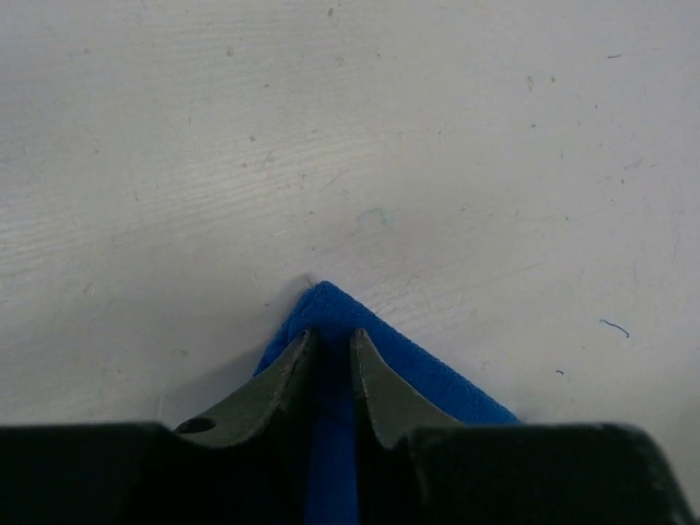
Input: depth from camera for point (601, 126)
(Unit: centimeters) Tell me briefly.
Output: 22.1 centimetres or so.
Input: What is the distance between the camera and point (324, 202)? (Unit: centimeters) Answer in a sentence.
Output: It's 16.4 centimetres away.
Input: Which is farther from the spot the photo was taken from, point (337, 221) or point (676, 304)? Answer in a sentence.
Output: Point (676, 304) lies farther out.
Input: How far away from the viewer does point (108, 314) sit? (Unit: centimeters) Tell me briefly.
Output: Around 13.7 centimetres.
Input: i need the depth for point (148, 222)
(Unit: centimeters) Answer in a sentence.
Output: That's 14.1 centimetres.
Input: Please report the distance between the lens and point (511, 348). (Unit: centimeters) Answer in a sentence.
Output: The camera is 19.9 centimetres from point (511, 348).
